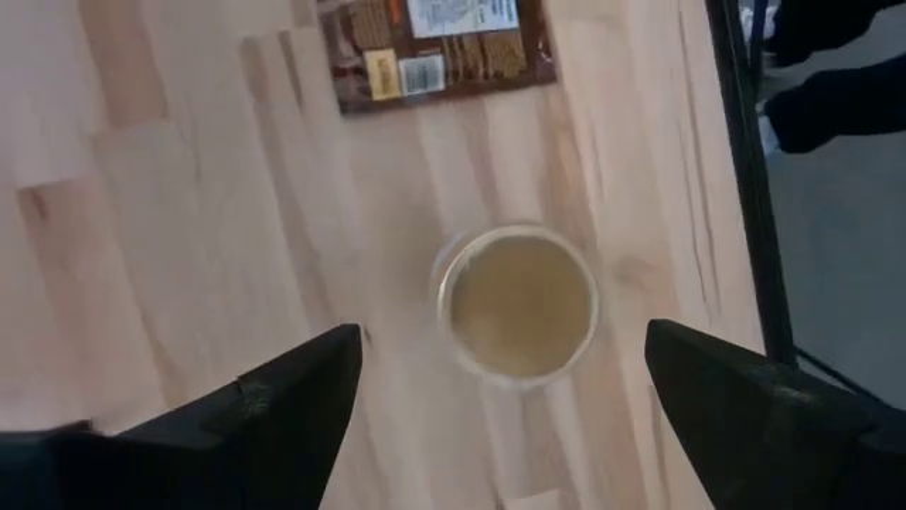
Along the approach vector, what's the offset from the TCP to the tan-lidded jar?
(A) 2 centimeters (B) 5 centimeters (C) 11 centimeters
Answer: (B)
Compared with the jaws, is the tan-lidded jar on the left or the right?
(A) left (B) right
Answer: (B)
